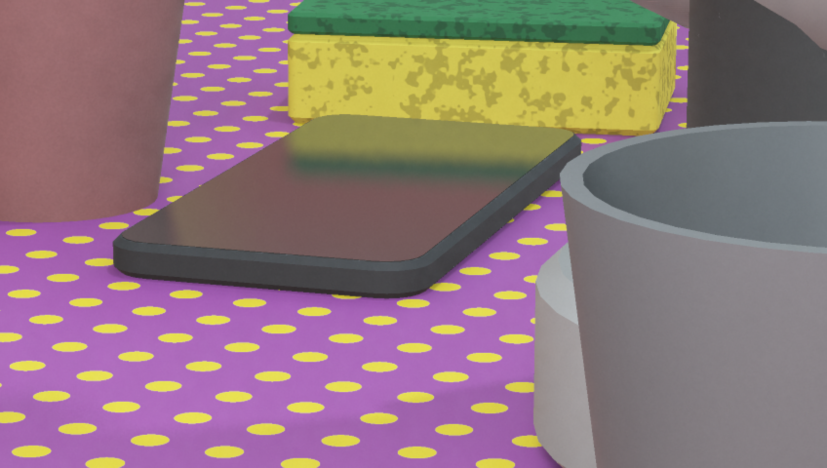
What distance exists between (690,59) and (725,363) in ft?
0.59

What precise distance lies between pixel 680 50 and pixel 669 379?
0.59 metres

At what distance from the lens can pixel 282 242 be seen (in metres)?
0.70

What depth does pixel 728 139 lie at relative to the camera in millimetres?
443

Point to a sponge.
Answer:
[484, 62]

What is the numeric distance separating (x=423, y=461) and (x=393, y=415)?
0.094 feet

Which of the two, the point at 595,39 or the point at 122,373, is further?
the point at 595,39

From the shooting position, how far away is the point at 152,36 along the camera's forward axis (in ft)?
2.45

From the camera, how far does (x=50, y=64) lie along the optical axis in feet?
2.41

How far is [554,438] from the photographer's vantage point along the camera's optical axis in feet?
1.83

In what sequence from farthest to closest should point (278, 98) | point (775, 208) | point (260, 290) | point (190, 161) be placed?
point (278, 98) → point (190, 161) → point (260, 290) → point (775, 208)

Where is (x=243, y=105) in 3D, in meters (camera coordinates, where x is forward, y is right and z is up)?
(0.886, -0.048, 0.036)

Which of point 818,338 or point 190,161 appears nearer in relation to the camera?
point 818,338

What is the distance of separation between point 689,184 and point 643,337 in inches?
2.10

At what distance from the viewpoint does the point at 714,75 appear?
547 millimetres

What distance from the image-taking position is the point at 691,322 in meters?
0.39

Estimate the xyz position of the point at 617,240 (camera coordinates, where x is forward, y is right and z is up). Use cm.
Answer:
(39.1, 2.5, -0.1)

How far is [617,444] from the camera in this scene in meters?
0.40
